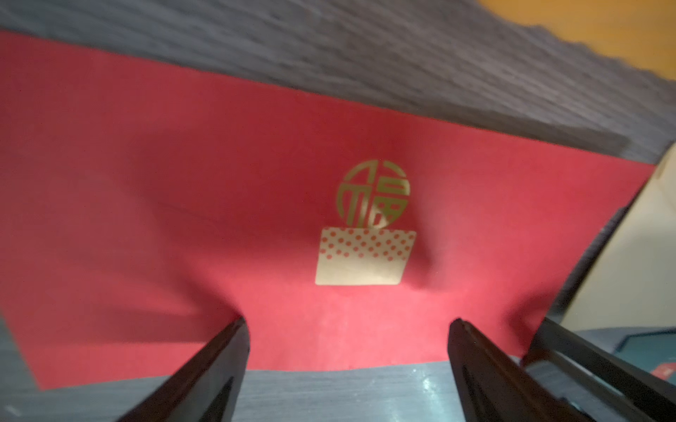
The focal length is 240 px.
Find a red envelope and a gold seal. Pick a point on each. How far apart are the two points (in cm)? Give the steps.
Red envelope: at (183, 189), depth ≈ 6.6 cm
Gold seal: at (392, 186), depth ≈ 7.8 cm
Gap in the image plane ≈ 6.1 cm
Depth gap = 7.8 - 6.6 = 1.2 cm
Total distance = √(gap in the image plane² + depth gap²) = √(6.1² + 1.2²) = 6.2 cm
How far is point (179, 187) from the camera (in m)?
0.066
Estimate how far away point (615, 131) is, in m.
0.093
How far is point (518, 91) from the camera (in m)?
0.077
